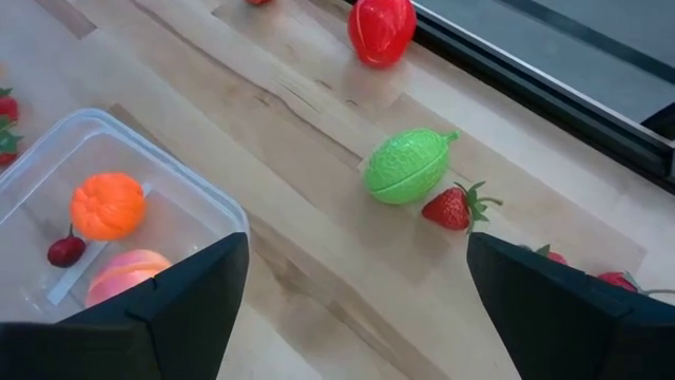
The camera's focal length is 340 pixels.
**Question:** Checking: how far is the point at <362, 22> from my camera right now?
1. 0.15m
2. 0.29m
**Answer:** 2.

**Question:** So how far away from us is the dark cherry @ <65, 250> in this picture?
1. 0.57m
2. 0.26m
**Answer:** 2.

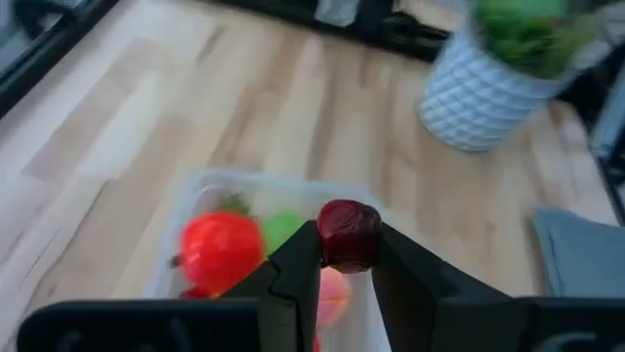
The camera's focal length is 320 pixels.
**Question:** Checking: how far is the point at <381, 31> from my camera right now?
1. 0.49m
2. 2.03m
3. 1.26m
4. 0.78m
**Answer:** 1.

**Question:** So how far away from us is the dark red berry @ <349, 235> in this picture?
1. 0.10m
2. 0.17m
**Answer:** 1.

